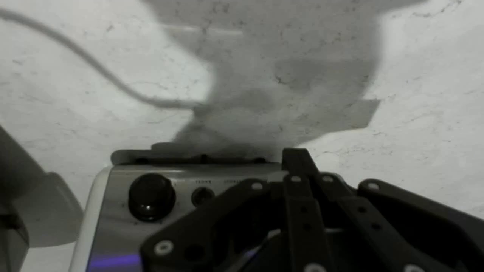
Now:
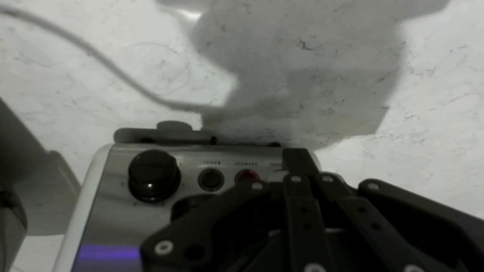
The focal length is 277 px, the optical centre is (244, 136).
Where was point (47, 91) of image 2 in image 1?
[48, 122]
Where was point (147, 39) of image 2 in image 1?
[140, 77]
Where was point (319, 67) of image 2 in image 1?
[295, 95]
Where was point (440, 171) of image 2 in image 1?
[412, 175]
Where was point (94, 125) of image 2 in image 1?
[92, 149]
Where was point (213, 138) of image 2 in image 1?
[203, 156]
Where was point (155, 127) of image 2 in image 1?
[149, 148]
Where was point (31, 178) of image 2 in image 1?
[31, 197]
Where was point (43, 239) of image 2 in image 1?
[41, 250]
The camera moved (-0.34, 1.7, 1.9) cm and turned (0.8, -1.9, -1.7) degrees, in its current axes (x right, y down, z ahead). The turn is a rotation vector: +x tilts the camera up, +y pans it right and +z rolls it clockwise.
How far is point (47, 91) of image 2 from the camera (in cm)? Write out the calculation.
Match in image 1: (48, 122)
Lens distortion: small
Without the rotation = (48, 122) rotated by (-0.8, 1.9, 1.7) degrees = (62, 121)
Disparity in y = 121 - 91 = 30 px
Pixels from centre = 121 - 136 = -15 px
Depth = (focal length * move down - pixels from centre * move ahead) / disparity = (277 * 1.7 - (-15) * 1.9) / 30 = (470.9 - (-28.5)) / 30 = 499.4 / 30 = 16.6 cm
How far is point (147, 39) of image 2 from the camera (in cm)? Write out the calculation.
Match in image 1: (140, 77)
Lens distortion: small
Without the rotation = (140, 77) rotated by (-0.8, 1.9, 1.7) degrees = (152, 79)
Disparity in y = 79 - 39 = 40 px
Pixels from centre = 79 - 136 = -57 px
Depth = (focal length * move down - pixels from centre * move ahead) / disparity = (277 * 1.7 - (-57) * 1.9) / 40 = (470.9 - (-108.3)) / 40 = 579.2 / 40 = 14.5 cm
